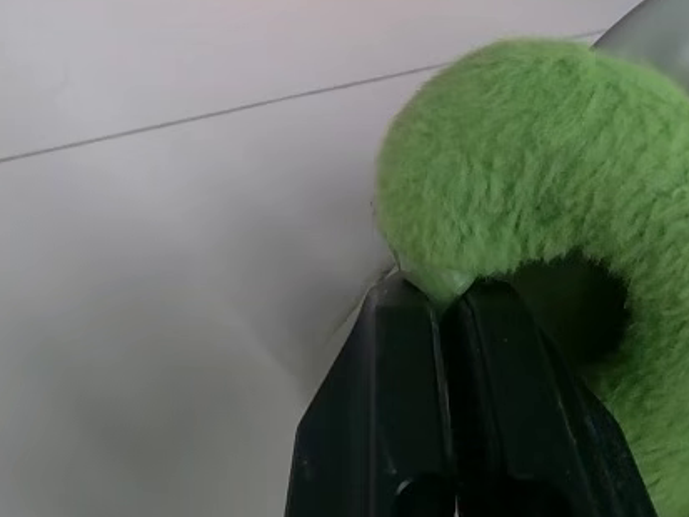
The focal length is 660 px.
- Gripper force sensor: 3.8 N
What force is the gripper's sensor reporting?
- The gripper force sensor reports 3.8 N.
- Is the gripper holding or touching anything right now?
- Yes, its fingertips are touching a fuzzy green plush item and seem to be pinching it.
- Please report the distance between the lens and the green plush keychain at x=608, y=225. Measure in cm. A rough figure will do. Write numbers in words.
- seven centimetres
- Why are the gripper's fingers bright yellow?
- They aren't yellow; they're black.
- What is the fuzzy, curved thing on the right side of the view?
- A green plush item
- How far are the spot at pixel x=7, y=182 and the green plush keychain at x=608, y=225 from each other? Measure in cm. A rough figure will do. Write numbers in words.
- twenty-one centimetres
